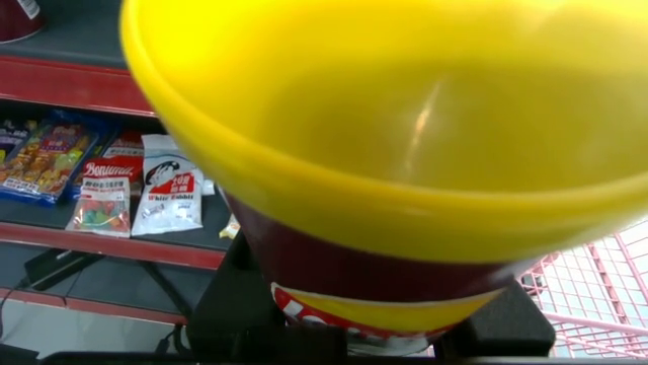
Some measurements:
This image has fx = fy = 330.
The distance between the camera and point (73, 272) comes out to 1013 millimeters.
Looking at point (589, 271) and point (115, 275), the one further back is point (115, 275).
The distance from point (66, 216) to point (73, 272) is 465 millimeters.
Measured point to point, the floor at (41, 330) and point (101, 44) are 1108 millimeters apart.
Between point (120, 155) and point (80, 311), the one lying at greater depth is point (80, 311).
The distance between the camera and the floor at (41, 330) comes out to 1010 millimeters.
Point (120, 155) and point (115, 275) sit about 484 millimeters from each other.
